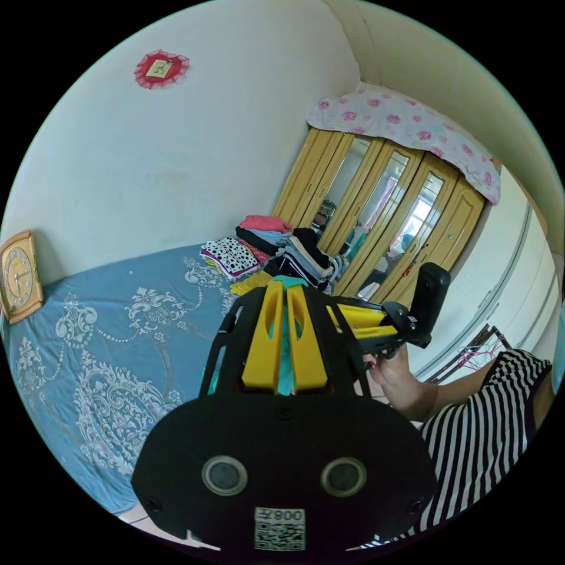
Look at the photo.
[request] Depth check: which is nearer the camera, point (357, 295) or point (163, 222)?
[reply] Point (163, 222).
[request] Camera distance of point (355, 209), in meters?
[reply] 1.75 m.
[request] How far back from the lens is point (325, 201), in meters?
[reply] 1.90 m.
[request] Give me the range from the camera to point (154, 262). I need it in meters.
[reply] 1.08 m.
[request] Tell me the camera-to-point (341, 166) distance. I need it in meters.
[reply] 1.63 m.
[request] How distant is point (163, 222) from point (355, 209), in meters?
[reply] 2.00 m.
